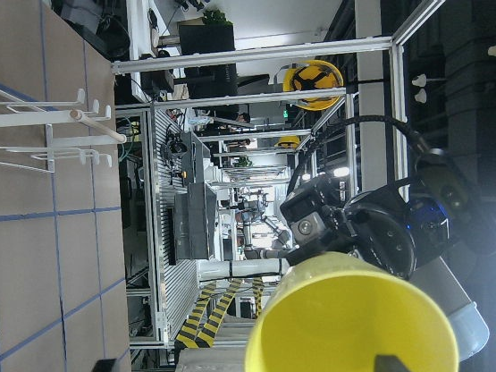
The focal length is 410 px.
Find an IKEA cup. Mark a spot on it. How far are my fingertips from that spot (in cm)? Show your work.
Where the fingertips would meet: pixel (244, 365), depth ≈ 16.0 cm
IKEA cup: pixel (353, 350), depth ≈ 21.2 cm
Ahead = object depth - fingertip depth = 21.2 - 16.0 = 5.2 cm
Right of the fingertips ≈ 6.0 cm
Down from the fingertips ≈ 1.1 cm
Distance = √(ahead² + right² + down²) = √(5.2² + 6.0² + 1.1²) = 8.0 cm
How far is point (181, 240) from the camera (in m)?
2.185
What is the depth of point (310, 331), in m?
0.218
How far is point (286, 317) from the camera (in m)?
0.214
